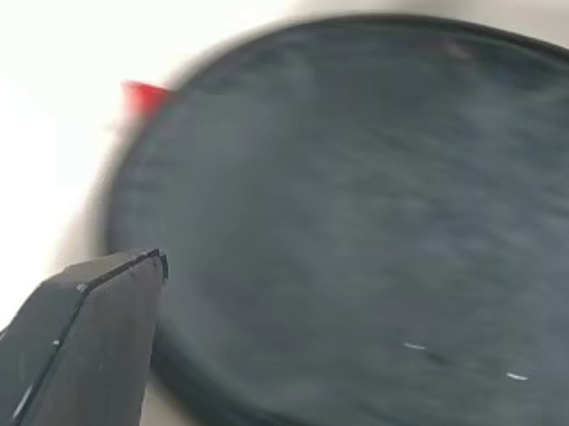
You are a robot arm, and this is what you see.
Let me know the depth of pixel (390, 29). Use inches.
The camera is separated from pixel (390, 29) by 10.3 in.
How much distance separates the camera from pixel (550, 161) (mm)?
The distance from the camera to pixel (550, 161) is 209 mm.
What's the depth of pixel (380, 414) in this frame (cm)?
The range from the camera to pixel (380, 414) is 15.2 cm.
